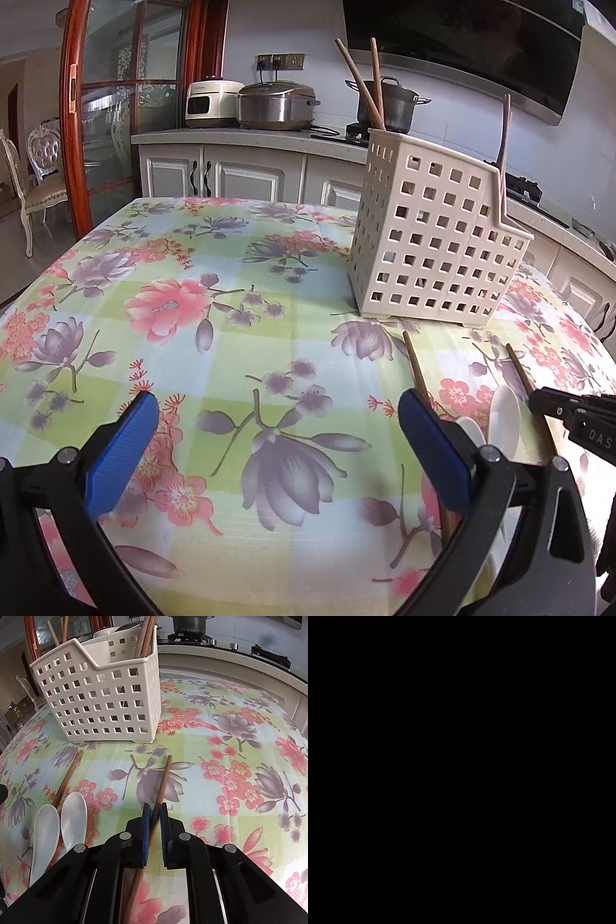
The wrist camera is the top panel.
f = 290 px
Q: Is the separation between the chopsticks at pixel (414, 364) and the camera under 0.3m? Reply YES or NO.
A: YES
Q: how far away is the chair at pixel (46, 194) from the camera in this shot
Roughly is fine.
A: 144cm
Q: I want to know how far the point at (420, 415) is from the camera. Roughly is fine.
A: 10cm
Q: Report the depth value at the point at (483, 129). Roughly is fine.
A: 89cm
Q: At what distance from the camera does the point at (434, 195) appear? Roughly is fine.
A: 18cm
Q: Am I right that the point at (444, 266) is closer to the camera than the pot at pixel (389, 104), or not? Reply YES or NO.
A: YES
